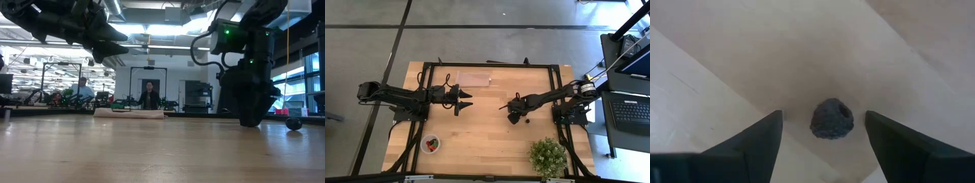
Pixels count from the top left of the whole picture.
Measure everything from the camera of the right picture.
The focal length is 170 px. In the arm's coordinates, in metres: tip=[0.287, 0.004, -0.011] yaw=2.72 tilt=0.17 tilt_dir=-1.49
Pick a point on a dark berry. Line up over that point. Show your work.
Dark berry: pixel (832, 120)
Going straight down, the gripper lands at: (827, 118)
Gap right in the image ≈ 0.003 m
Gap up in the image ≈ 0.001 m
Image right, in the arm's axes = (cos(yaw), sin(yaw)) = (cos(2.72), sin(2.72)) = (-0.912, 0.409)
Image up, in the arm's axes = (-sin(yaw), cos(yaw)) = (-0.409, -0.912)
Move = gap right × image right + gap up × image up = 0.003 × (-0.912, 0.409) + 0.001 × (-0.409, -0.912) = (-0.003, 0.000) m
New position = tip + move = (0.287, 0.004) + (-0.003, 0.000) = (0.284, 0.004) m
Length of the move = √((-0.003)² + 0.000²) = 0.003 m
Lined up to begin with (within 0.02 m)? 0.003 < 0.02, so yes
